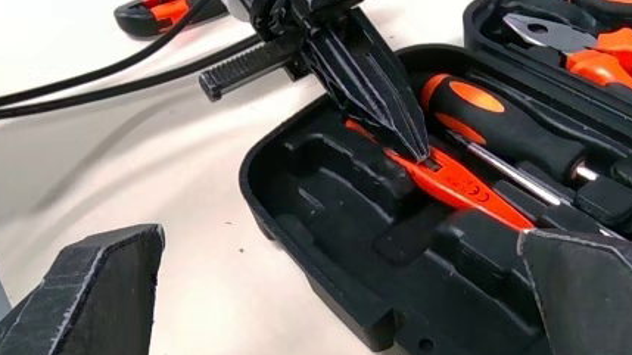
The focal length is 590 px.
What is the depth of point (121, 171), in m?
0.307
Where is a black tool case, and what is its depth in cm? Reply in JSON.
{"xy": [426, 280], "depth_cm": 22.8}
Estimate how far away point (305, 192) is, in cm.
26.7
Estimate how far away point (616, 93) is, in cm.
25.5
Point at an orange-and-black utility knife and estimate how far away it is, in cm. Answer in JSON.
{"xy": [439, 174], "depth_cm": 24.6}
